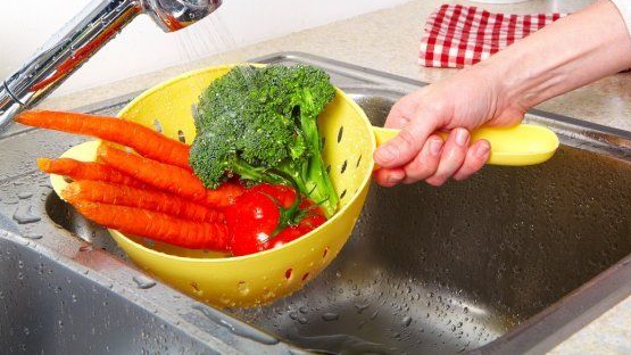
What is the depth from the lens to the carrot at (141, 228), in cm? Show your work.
Opposite edges: (78, 211), (227, 241)
Actual span parallel to the image plane ≈ 13.9 cm
Span in pixels = √((227 - 78)² + (241 - 211)²) = 152 px
Focal length ≈ 900 px
Distance = focal length · actual span / span in pixels = 900 · 13.9 / 152 = 82.3 cm
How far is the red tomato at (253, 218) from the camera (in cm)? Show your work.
Opposite edges: (249, 189), (249, 254)
Actual span parallel to the image plane ≈ 6.2 cm
Span in pixels = 254 - 189 = 65 px
Distance = focal length · actual span / span in pixels = 900 · 6.2 / 65 = 85.8 cm
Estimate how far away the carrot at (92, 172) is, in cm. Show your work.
Opposite edges: (38, 167), (147, 185)
Actual span parallel to the image plane ≈ 10.0 cm
Span in pixels = √((147 - 38)² + (185 - 167)²) = 110 px
Distance = focal length · actual span / span in pixels = 900 · 10.0 / 110 = 81.8 cm
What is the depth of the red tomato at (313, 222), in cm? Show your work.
Opposite edges: (299, 229), (324, 216)
Actual span parallel to the image plane ≈ 2.8 cm
Span in pixels = √((324 - 299)² + (229 - 216)²) = 28 px
Distance = focal length · actual span / span in pixels = 900 · 2.8 / 28 = 90.0 cm
